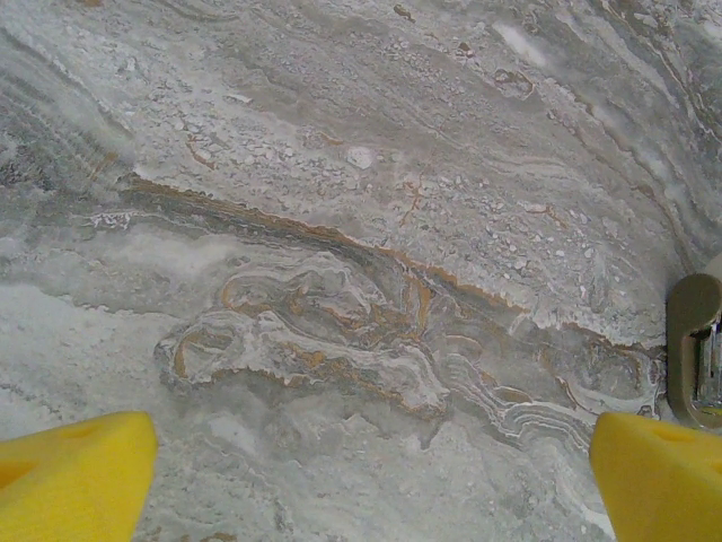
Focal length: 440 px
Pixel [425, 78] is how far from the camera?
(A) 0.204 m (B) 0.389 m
A
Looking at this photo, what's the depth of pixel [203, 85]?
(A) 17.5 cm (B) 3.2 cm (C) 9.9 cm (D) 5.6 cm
A
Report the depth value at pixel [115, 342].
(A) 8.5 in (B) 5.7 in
B
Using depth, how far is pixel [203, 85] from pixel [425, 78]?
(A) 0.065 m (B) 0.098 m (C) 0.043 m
B
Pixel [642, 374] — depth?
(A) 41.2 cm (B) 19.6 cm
B
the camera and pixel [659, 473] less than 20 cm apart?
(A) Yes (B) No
A
